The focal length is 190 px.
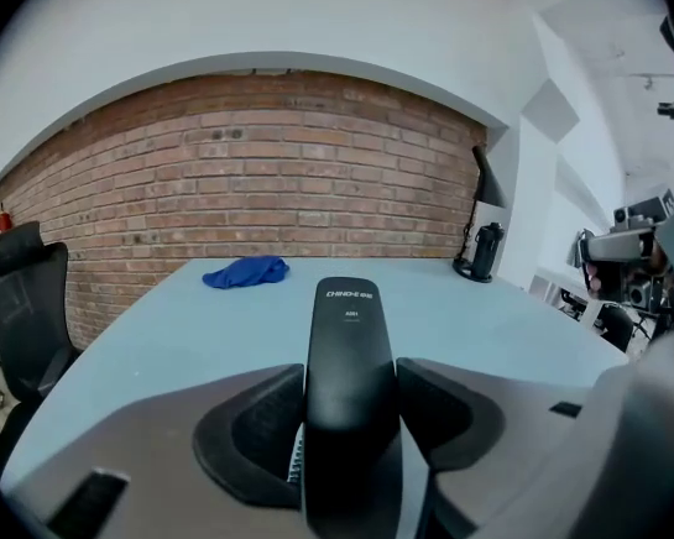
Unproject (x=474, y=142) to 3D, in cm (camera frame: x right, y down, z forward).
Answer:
(63.8, -60.5, 64.6)

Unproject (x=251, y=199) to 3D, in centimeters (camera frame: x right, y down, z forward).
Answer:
(-29.6, -23.9, 59.6)

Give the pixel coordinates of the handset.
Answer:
[351,399]

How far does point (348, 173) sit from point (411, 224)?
0.334 meters

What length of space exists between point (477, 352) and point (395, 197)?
0.607 meters

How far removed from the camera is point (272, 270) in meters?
0.485

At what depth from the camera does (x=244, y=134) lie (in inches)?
20.13

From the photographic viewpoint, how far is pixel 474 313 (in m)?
0.381

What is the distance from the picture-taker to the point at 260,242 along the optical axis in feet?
2.147

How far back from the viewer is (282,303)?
401mm

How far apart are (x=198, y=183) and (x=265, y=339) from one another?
598mm

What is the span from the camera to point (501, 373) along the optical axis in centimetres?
21.2

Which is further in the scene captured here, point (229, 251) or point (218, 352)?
point (229, 251)

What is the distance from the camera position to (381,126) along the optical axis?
0.577m

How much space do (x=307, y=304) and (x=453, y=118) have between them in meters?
0.955

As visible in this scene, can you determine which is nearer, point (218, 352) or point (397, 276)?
point (218, 352)

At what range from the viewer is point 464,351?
27.0cm

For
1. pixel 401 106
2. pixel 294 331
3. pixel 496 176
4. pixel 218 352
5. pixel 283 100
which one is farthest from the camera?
pixel 496 176
